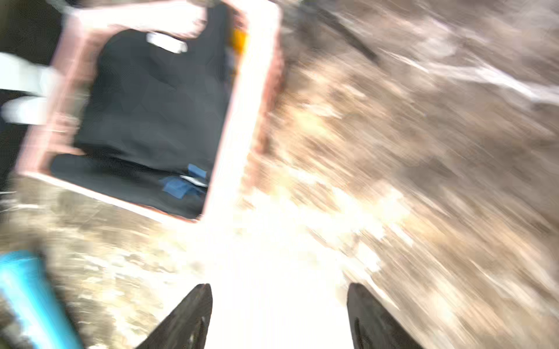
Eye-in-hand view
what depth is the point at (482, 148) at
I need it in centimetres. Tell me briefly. The camera is 21.3 centimeters from the point at (482, 148).
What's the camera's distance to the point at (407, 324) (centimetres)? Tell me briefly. I'd estimate 20.6 centimeters.
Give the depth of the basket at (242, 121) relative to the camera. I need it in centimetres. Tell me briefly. It's roughly 19.5 centimeters from the lens.
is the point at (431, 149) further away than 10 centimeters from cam Yes
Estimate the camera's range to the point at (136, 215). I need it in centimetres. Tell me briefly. 32.4 centimeters.
